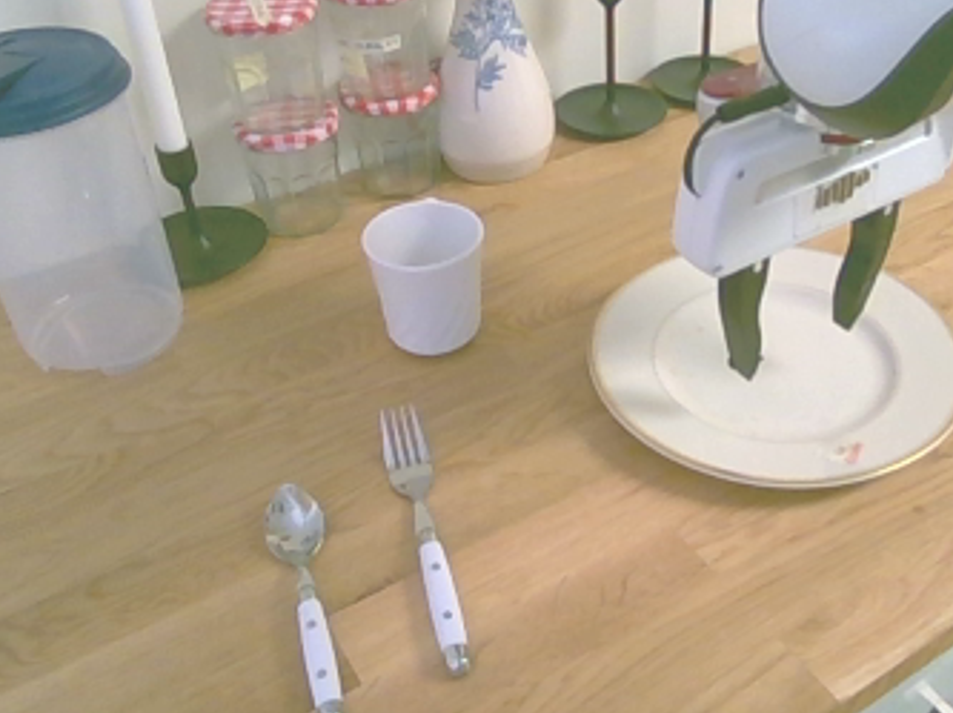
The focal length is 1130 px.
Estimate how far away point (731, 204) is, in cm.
58.8
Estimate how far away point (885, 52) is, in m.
0.425
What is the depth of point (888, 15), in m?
0.418
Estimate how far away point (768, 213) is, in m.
0.609
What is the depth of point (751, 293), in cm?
64.8
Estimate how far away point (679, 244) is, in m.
0.611
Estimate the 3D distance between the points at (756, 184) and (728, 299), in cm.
9.4
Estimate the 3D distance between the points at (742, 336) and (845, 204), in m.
0.098
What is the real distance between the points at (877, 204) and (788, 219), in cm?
7.4
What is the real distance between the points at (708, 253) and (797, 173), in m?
0.067
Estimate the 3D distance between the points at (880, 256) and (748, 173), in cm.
16.2
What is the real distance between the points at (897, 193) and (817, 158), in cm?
8.1
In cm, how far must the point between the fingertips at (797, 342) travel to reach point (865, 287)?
5.5
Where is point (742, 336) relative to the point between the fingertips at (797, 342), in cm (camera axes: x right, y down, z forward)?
-4.1, -0.5, -4.5
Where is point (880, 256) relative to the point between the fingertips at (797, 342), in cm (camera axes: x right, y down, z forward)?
4.9, -5.4, -1.4
